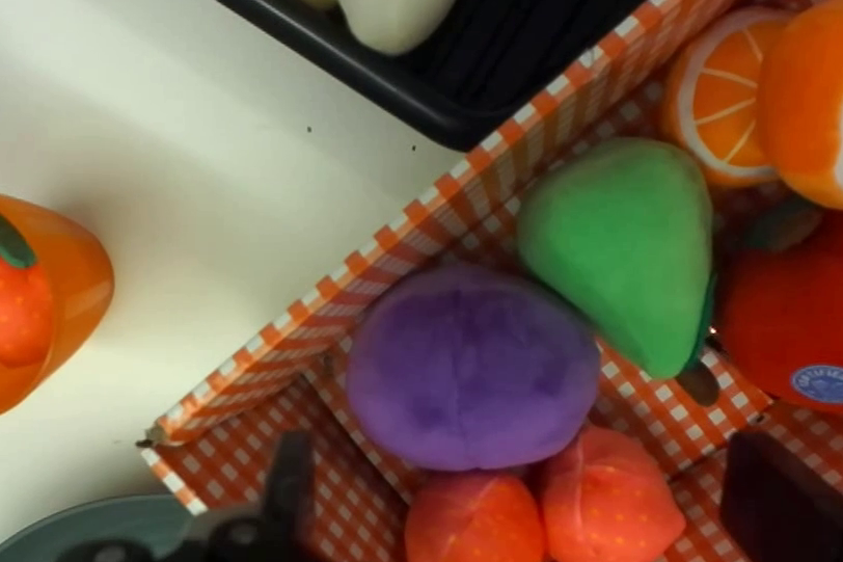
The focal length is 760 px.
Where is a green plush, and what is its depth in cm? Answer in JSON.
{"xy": [617, 210], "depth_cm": 23.0}
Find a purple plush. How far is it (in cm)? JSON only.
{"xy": [473, 366], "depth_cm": 24.3}
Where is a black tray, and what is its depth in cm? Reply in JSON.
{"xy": [519, 28], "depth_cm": 28.4}
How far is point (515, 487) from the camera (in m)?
0.269
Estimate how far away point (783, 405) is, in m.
0.298
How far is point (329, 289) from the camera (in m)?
0.212
